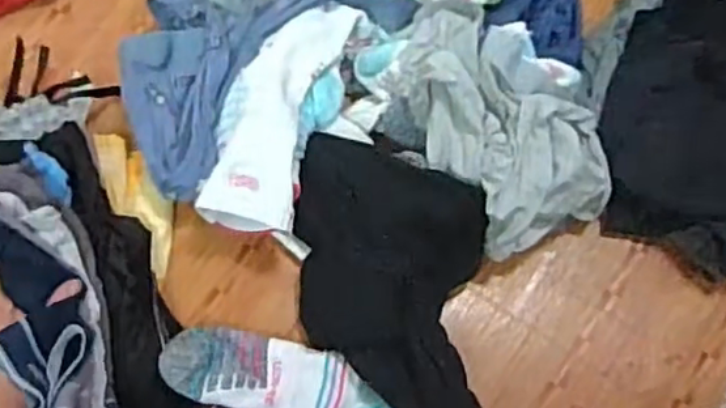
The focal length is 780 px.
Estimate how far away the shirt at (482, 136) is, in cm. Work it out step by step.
Opposite edges: (422, 10), (586, 222)
True size ≈ 23.0 cm
Apparent size = √((586 - 422)² + (222 - 10)²) = 268 px
Depth = focal length · true size / apparent size = 780 · 23.0 / 268 = 66.9 cm
